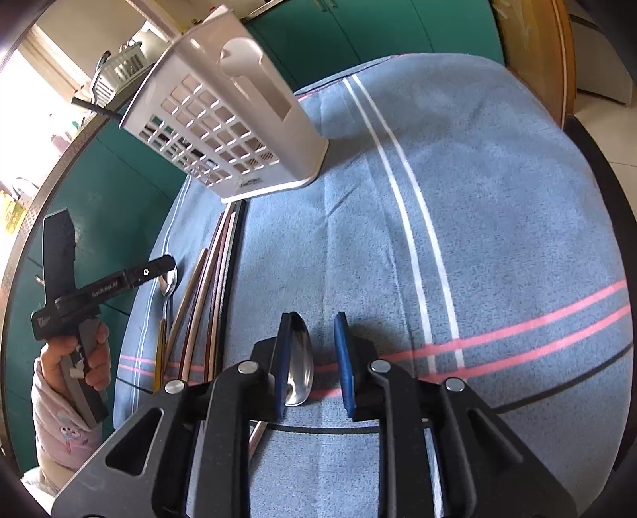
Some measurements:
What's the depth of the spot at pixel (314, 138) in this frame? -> Approx. 19.5 centimeters.
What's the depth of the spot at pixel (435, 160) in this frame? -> Approx. 14.2 centimeters.
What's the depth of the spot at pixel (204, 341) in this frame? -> Approx. 17.8 centimeters.
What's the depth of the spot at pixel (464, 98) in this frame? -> Approx. 14.9 centimeters.
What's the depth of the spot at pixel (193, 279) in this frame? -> Approx. 22.3 centimeters.
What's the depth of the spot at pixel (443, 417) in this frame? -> Approx. 5.7 centimeters.
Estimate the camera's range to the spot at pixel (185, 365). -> Approx. 17.3 centimeters.
